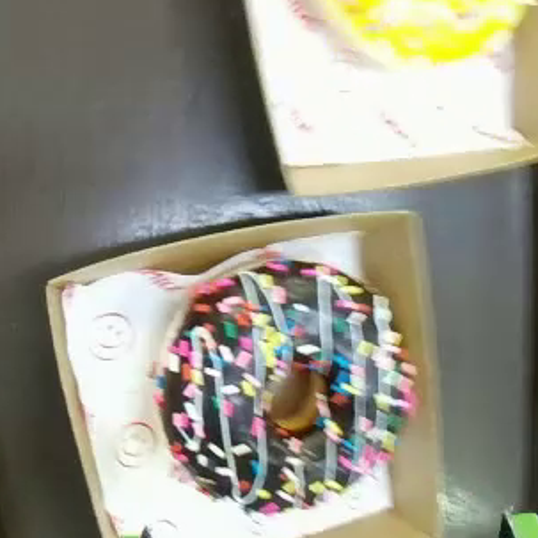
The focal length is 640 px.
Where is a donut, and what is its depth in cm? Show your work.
Position in the image: (284, 375)
Opposite edges: (164, 431), (401, 340)
Size in the image = sqrt((401 - 164)^2 + (431 - 340)^2) = 254 px
Actual size ≈ 9.0 cm
Distance from the camera = focal length * actual size / size in the image = 640 * 9.0 / 254 = 22.7 cm
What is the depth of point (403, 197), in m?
0.266
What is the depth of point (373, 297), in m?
0.229
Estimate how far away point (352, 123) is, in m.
0.242
